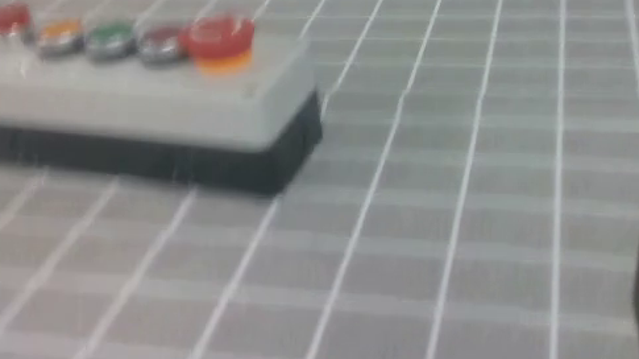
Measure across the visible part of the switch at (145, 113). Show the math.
Real size ≈ 8.4 cm
Edges: (138, 175), (158, 21)
Apparent size = sqrt((158 - 138)^2 + (175 - 21)^2) = 155 px
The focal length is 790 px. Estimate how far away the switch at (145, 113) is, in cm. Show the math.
Depth = focal length * real size / apparent size = 790 * 8.4 / 155 = 42.8 cm
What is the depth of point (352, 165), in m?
0.438
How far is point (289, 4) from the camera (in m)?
0.637
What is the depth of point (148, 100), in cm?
40.5
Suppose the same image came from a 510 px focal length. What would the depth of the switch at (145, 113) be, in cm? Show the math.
Depth = focal length * real size / apparent size = 510 * 8.4 / 155 = 27.6 cm
